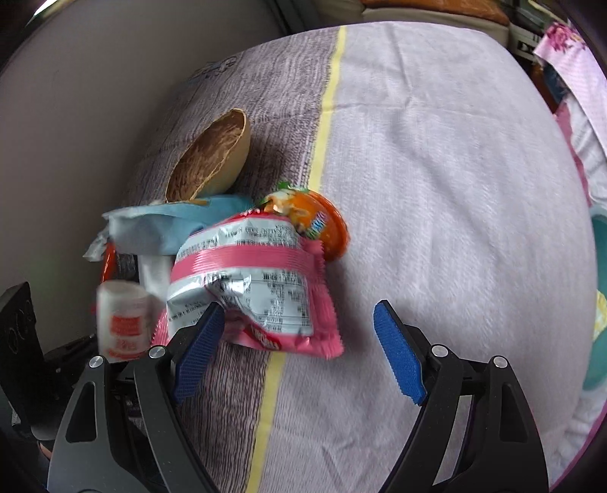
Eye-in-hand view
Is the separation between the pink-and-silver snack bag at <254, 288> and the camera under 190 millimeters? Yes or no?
yes
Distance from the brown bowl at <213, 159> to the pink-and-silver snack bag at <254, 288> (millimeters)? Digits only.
168
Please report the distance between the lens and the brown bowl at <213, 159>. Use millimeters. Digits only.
217
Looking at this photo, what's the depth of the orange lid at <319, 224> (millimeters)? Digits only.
141
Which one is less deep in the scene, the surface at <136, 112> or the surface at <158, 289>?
surface at <158, 289>
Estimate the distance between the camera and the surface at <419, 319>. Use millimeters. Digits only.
117
